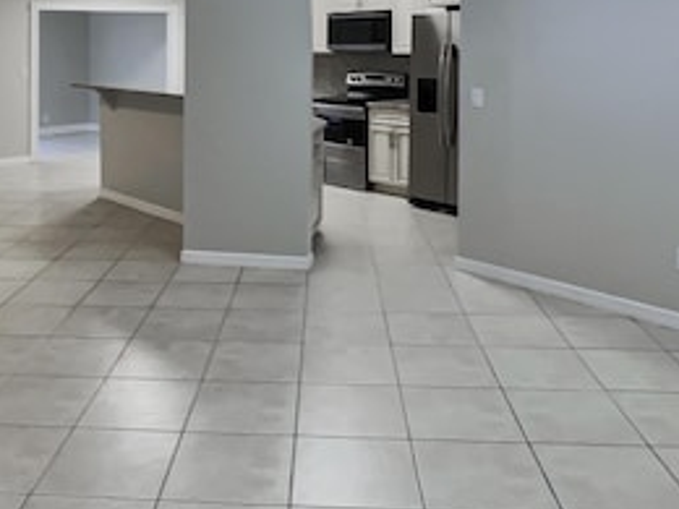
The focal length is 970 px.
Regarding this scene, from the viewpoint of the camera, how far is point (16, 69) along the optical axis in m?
11.2

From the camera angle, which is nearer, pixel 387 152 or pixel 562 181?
pixel 562 181

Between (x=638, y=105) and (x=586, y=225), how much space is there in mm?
694

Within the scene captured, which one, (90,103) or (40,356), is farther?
(90,103)

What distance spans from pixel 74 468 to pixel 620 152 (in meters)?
3.16

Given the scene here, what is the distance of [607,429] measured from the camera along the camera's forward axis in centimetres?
354

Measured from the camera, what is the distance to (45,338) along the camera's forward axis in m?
4.52

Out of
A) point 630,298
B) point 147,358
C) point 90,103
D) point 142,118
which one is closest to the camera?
point 147,358

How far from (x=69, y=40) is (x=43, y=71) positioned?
2.16 feet

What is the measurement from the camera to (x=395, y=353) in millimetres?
4378

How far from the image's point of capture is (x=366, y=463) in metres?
3.20

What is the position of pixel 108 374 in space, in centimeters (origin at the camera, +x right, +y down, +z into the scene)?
(-96, 49, 401)

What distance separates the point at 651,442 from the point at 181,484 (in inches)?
62.9

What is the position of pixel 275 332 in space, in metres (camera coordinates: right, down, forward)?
(-0.31, 0.36, 4.65)

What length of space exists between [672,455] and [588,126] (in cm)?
220

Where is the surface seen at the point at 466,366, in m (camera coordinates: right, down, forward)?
(0.53, 0.47, 4.20)

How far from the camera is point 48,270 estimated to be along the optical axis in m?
5.94

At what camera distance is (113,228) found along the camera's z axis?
7290 mm

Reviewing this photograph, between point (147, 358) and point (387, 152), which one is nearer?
point (147, 358)

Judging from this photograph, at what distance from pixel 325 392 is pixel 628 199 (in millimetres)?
2055

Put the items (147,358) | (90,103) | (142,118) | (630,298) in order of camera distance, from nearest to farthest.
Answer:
1. (147,358)
2. (630,298)
3. (142,118)
4. (90,103)

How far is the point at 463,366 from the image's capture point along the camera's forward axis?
4.20 meters

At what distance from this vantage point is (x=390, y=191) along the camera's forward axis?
29.3 feet
